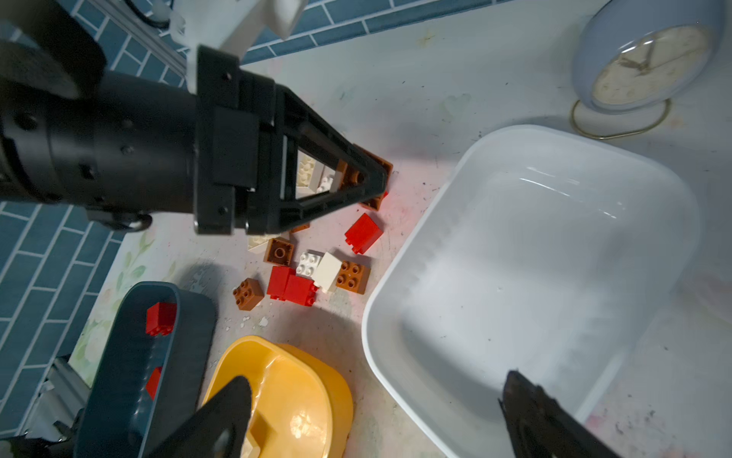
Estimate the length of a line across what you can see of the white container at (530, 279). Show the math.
Actual span ~ 25.4 cm
Edge pixels: (425, 433), (619, 149)
Span in the image = sqrt((619 - 425)**2 + (433 - 149)**2) = 344 px
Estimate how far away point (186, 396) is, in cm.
35.4
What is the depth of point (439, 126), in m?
0.342
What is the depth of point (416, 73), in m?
0.385
